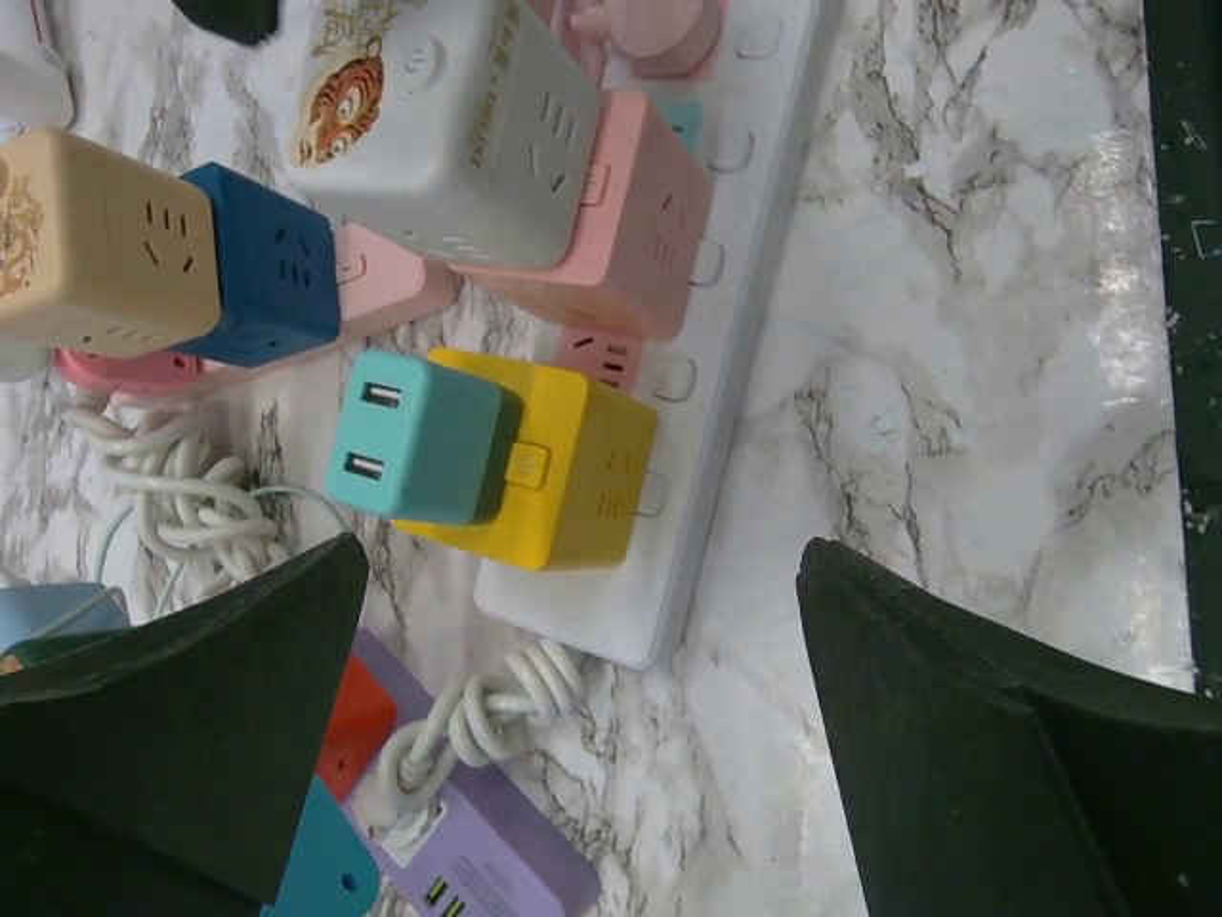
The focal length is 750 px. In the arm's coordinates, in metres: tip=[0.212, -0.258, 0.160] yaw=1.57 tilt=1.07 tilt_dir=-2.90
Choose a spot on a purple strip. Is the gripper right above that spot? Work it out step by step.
Purple strip: at (482, 864)
Where the gripper would land: (752, 568)
Offset right in the picture ≈ -0.098 m
Offset up in the picture ≈ -0.108 m
Picture right, in the arm's axes = (cos(yaw), sin(yaw)) = (cos(1.57), sin(1.57)) = (0.001, 1.000)
Picture up, in the arm's axes = (-sin(yaw), cos(yaw)) = (-1.000, 0.001)
Move = offset right · picture right + offset up · picture up = -0.098 · (0.001, 1.000) + (-0.108) · (-1.000, 0.001) = (0.108, -0.098) m
Goal = tip + move = (0.212, -0.258) + (0.108, -0.098) = (0.320, -0.356) m
Length of the move = √(0.108² + (-0.098)²) = 0.146 m
Lined up (within 0.02 m)? 0.146 ≥ 0.02, so no
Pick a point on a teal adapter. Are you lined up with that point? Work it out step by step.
Teal adapter: at (407, 436)
Where the gripper would land: (752, 568)
Offset right in the picture ≈ -0.050 m
Offset up in the picture ≈ 0.031 m
Picture right, in the arm's axes = (cos(yaw), sin(yaw)) = (cos(1.57), sin(1.57)) = (0.001, 1.000)
Picture up, in the arm's axes = (-sin(yaw), cos(yaw)) = (-1.000, 0.001)
Move = offset right · picture right + offset up · picture up = -0.050 · (0.001, 1.000) + 0.031 · (-1.000, 0.001) = (-0.031, -0.050) m
Goal = tip + move = (0.212, -0.258) + (-0.031, -0.050) = (0.181, -0.308) m
Length of the move = √((-0.031)² + (-0.050)²) = 0.059 m
Lined up (within 0.02 m)? 0.059 ≥ 0.02, so no
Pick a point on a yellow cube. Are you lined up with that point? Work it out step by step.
Yellow cube: at (568, 463)
Where the gripper would land: (752, 568)
Offset right in the picture ≈ -0.031 m
Offset up in the picture ≈ 0.029 m
Picture right, in the arm's axes = (cos(yaw), sin(yaw)) = (cos(1.57), sin(1.57)) = (0.001, 1.000)
Picture up, in the arm's axes = (-sin(yaw), cos(yaw)) = (-1.000, 0.001)
Move = offset right · picture right + offset up · picture up = -0.031 · (0.001, 1.000) + 0.029 · (-1.000, 0.001) = (-0.029, -0.031) m
Goal = tip + move = (0.212, -0.258) + (-0.029, -0.031) = (0.183, -0.289) m
Length of the move = √((-0.029)² + (-0.031)²) = 0.042 m
Lined up (within 0.02 m)? 0.042 ≥ 0.02, so no
